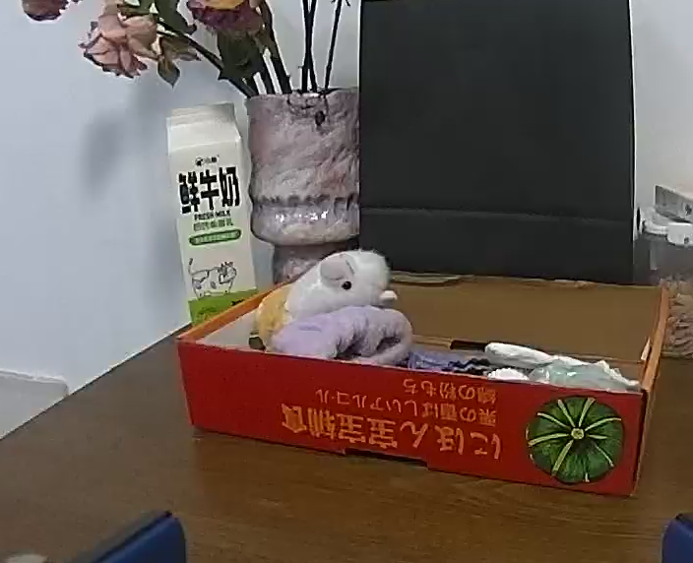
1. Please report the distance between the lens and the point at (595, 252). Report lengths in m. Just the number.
0.603
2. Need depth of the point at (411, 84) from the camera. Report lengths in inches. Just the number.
25.4
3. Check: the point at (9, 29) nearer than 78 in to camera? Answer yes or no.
Yes
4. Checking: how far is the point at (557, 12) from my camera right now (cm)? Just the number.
57.0
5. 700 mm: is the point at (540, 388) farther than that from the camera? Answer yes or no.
No
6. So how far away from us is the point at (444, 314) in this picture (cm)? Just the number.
66.7
